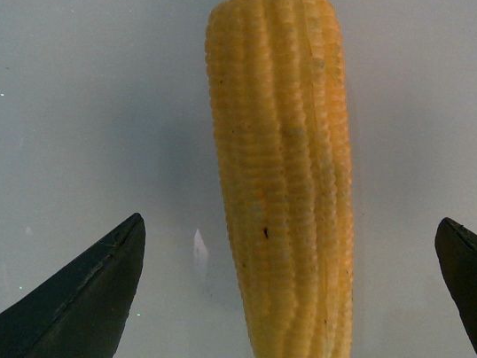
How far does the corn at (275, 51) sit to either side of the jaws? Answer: left 4 mm
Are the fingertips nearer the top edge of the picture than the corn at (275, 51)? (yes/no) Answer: no
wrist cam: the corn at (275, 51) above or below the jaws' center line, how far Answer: up 41 mm
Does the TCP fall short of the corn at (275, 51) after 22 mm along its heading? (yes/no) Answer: yes
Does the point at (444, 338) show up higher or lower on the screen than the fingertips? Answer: lower
